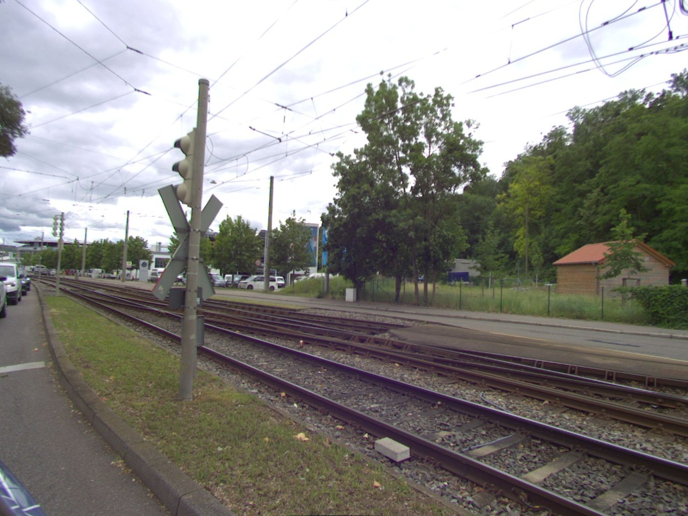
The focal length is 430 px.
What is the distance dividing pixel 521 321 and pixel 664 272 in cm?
2095

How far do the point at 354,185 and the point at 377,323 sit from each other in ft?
42.4

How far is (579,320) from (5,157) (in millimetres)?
36013

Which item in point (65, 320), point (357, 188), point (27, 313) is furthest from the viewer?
point (357, 188)

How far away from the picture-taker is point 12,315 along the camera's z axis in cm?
1357

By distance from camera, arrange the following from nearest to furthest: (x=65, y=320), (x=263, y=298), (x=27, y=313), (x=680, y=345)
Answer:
(x=65, y=320), (x=680, y=345), (x=27, y=313), (x=263, y=298)

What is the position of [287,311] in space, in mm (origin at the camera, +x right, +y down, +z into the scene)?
(-2621, 2396, 19902)

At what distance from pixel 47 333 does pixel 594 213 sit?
197 feet

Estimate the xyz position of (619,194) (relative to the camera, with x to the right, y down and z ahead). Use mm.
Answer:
(32770, -7381, 51655)

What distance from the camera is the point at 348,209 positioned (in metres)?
29.2

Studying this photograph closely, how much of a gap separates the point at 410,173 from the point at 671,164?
4392cm

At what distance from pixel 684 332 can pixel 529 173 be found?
6684 cm

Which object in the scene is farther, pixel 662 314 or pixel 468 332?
pixel 662 314

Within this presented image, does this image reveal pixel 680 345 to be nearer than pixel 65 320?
No

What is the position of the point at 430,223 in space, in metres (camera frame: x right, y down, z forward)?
(5.18, -2.00, 25.80)

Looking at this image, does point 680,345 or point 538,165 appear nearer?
point 680,345

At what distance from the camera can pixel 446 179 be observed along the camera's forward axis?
25.8 meters

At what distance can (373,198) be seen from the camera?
24973 mm

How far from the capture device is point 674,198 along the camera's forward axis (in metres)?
49.0

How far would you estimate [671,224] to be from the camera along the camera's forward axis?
4928cm

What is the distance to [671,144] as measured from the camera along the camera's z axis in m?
51.9

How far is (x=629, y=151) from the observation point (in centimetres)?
5062

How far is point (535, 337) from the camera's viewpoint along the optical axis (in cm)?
1222
